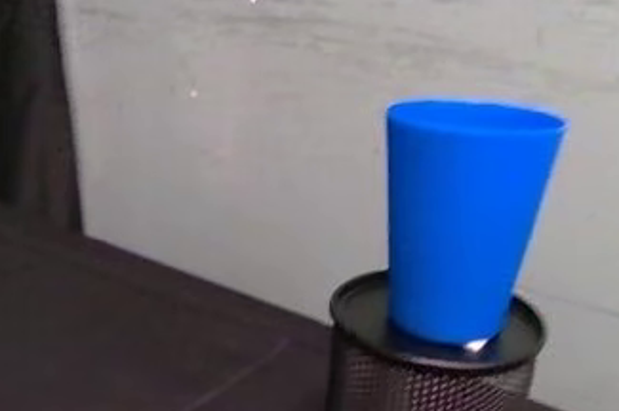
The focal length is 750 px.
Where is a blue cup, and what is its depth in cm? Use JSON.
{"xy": [471, 164], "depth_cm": 25.1}
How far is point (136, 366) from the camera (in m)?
0.449
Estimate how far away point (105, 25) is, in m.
0.967
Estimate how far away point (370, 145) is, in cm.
76.0
